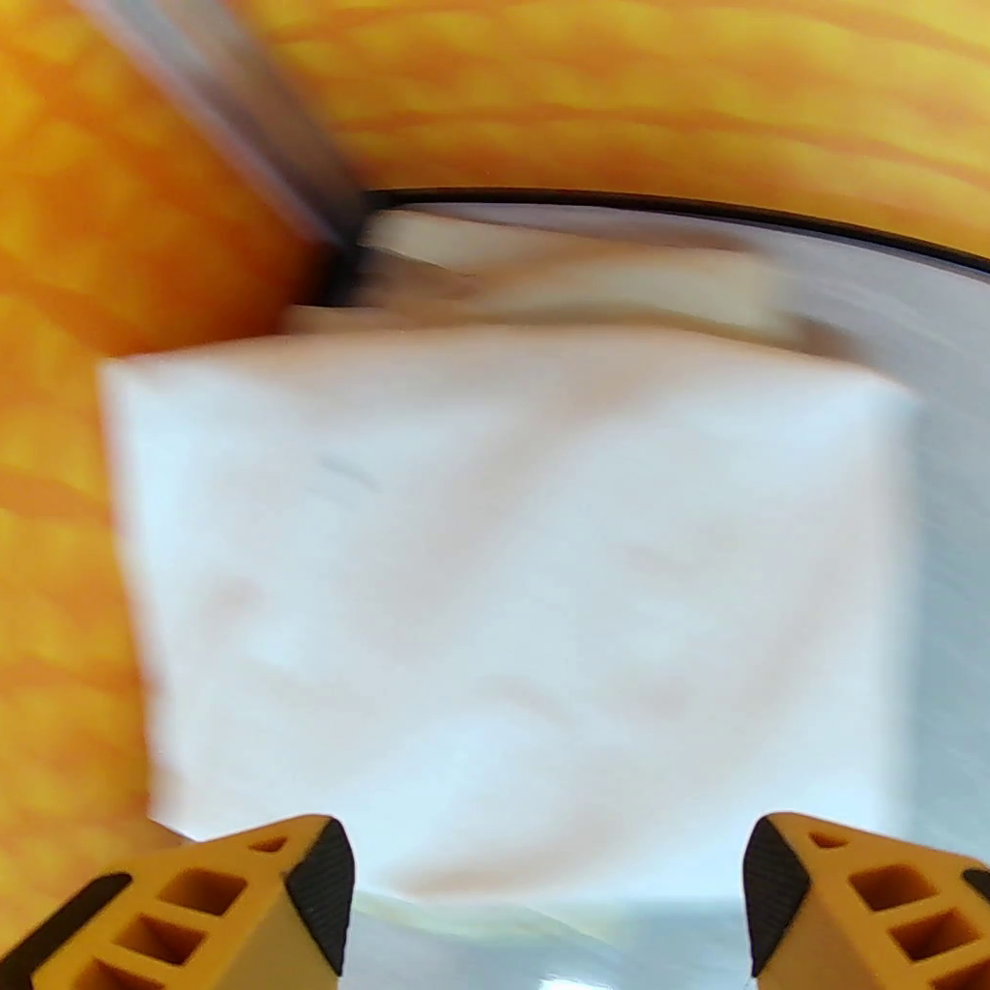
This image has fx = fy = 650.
Is the white cloth at (557, 606) still farther away than 20 cm along the line the tool tip is pointing? True or false?

False.

Give me the side offset to the white cloth at (557, 606), measured from the fingertips.

Right: 2.1 cm.

